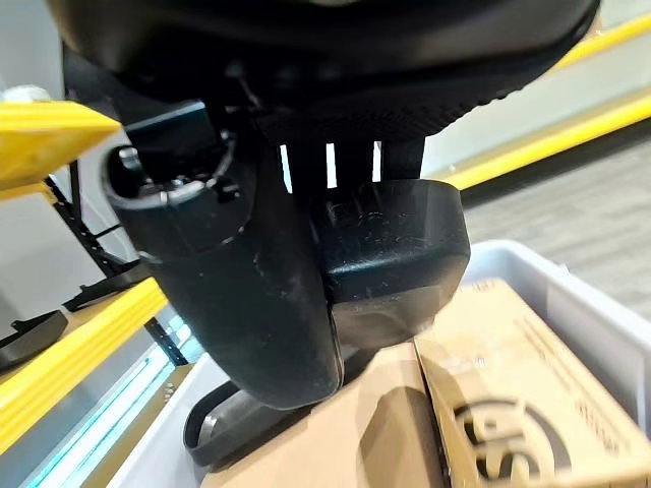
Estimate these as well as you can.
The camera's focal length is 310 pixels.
The z-distance from the camera to the spot at pixel (412, 119) is 6.0cm.
From the look of it, the spot at pixel (284, 282) is 6.2cm from the camera.
From the spot at pixel (183, 309) to the spot at pixel (412, 119) it is 5.9cm.
From where the picture was taken, the spot at pixel (214, 307) is about 6.1cm away.
Seen from the camera, the spot at pixel (310, 391) lies at a depth of 8.3cm.
The distance between the lens and the spot at pixel (387, 257) is 7.1cm.
The vector from the spot at pixel (387, 257) to the spot at pixel (284, 282) has a length of 2.5cm.
Along the camera's viewing axis, the spot at pixel (183, 309) is 6.2cm out.
